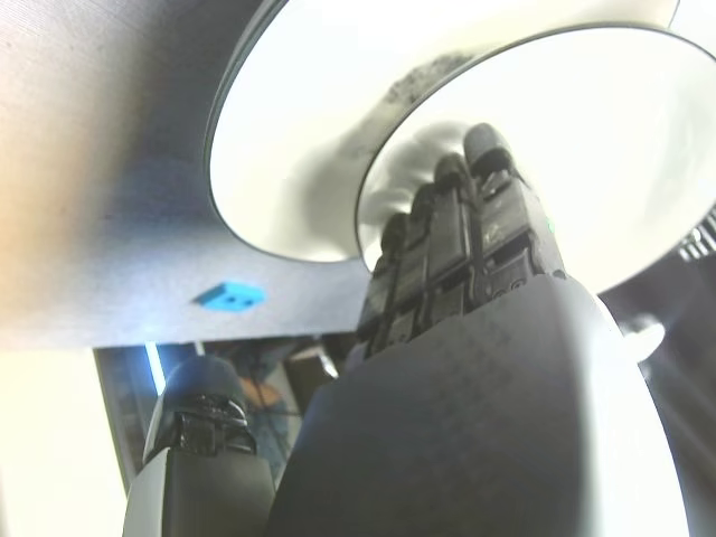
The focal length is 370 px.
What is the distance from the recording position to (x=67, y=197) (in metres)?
0.130

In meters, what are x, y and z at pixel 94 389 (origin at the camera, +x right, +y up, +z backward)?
(-0.347, -0.126, -0.438)

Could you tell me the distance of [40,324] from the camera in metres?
0.196

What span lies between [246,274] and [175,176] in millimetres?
115

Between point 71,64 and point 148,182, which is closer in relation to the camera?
point 71,64

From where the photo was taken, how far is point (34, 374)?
40.9 centimetres

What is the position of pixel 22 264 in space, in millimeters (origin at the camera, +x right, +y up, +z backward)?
(-150, 9, -149)

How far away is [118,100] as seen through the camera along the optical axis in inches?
4.18

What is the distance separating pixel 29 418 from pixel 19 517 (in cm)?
9.8

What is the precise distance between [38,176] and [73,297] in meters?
0.095

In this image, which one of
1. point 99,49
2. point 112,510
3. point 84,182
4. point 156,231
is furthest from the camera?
point 112,510

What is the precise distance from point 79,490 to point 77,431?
63 millimetres

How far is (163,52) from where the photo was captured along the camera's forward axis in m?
0.100

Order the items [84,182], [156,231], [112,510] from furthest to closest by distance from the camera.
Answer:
[112,510], [156,231], [84,182]

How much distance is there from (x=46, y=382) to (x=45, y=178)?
0.427 meters

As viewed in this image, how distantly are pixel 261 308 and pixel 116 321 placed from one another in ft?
0.367

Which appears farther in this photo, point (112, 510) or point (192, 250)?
point (112, 510)

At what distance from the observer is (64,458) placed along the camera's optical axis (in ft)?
1.287

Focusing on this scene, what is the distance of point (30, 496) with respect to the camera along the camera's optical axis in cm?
37.0

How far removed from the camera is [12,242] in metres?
0.137

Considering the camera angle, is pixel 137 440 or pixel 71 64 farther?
pixel 137 440

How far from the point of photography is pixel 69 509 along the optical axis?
0.373 m

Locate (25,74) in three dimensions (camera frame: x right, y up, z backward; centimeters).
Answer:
(-9.0, 5.3, -8.9)
